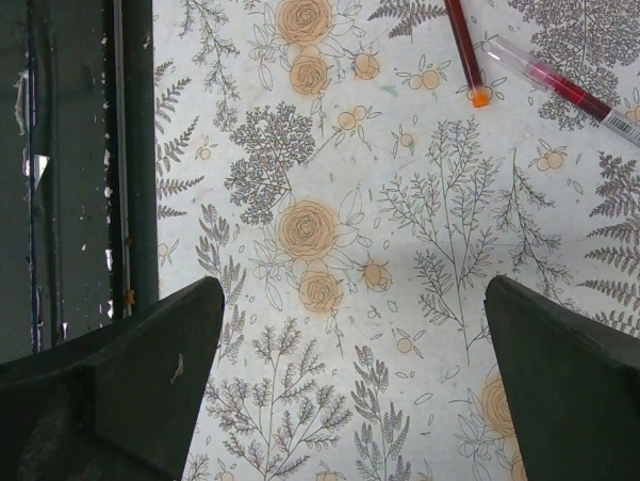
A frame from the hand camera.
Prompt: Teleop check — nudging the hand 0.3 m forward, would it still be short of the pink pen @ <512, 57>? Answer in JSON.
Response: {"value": false}

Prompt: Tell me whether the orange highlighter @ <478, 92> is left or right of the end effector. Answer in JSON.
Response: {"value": "right"}

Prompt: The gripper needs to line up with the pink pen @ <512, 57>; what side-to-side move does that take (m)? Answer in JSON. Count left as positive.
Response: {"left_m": -0.099}

